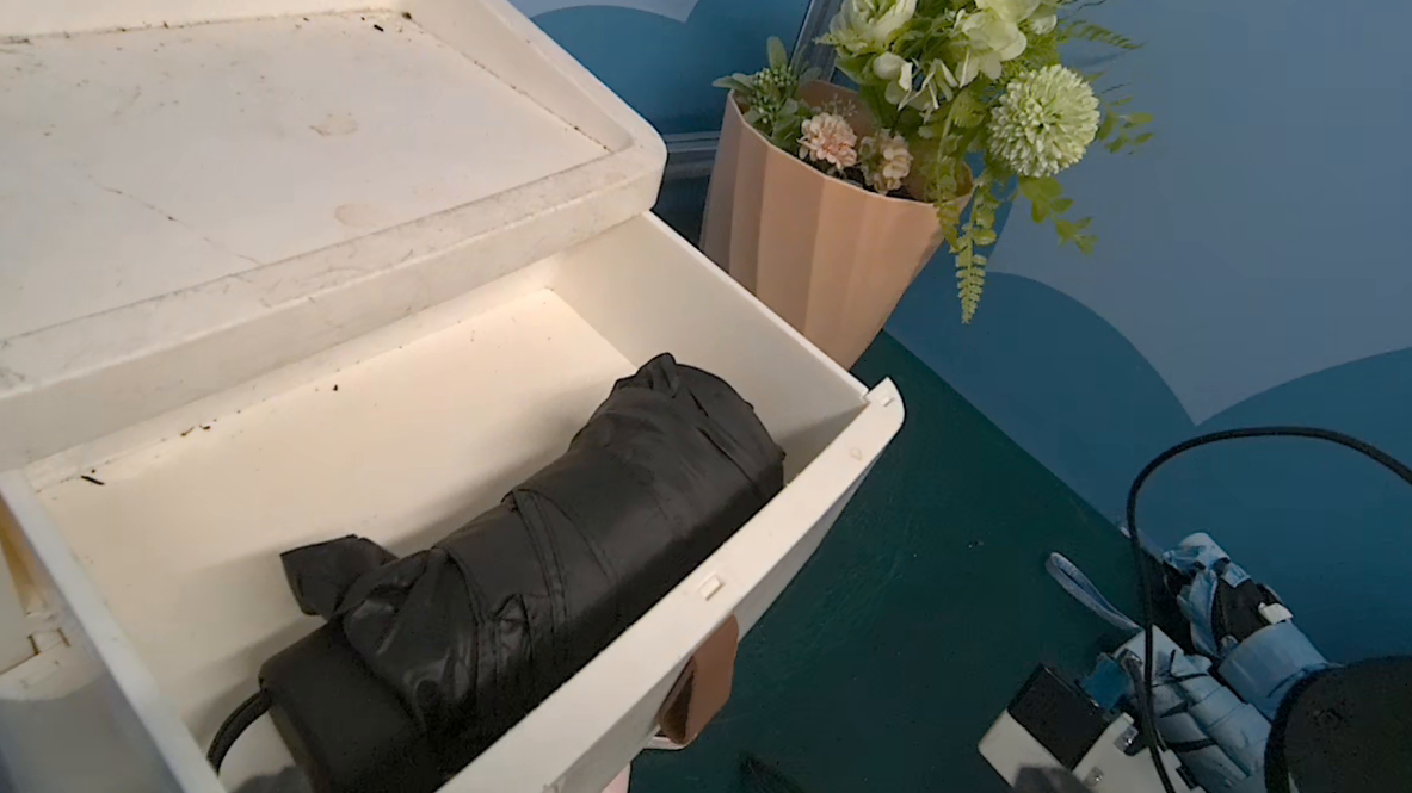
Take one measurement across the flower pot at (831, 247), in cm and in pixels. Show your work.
True size ~ 15.7 cm
Edges: (709, 192), (902, 293)
Apparent size = sqrt((902 - 709)**2 + (293 - 192)**2) = 218 px
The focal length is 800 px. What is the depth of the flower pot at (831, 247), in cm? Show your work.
Depth = focal length * true size / apparent size = 800 * 15.7 / 218 = 57.6 cm
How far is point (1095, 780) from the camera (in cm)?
31.0
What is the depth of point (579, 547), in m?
0.236
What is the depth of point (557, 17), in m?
0.627
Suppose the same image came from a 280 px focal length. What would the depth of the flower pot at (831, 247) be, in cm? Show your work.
Depth = focal length * true size / apparent size = 280 * 15.7 / 218 = 20.2 cm
